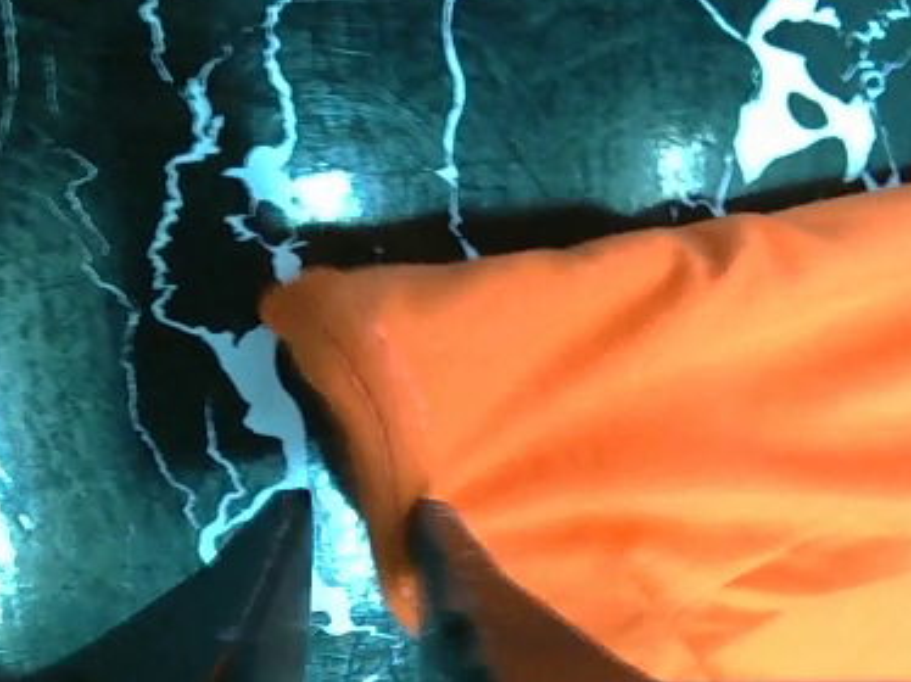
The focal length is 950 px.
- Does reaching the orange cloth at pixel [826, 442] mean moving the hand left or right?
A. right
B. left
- A.
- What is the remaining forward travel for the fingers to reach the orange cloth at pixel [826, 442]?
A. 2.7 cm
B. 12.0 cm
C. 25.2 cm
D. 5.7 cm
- A.
